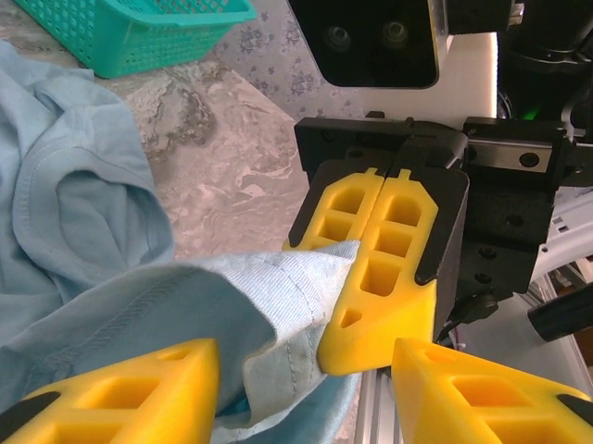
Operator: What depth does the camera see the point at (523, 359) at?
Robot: About 621 millimeters.
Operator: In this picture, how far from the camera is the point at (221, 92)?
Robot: Roughly 535 millimeters.
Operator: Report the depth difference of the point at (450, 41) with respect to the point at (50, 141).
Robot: Something like -155 millimeters.
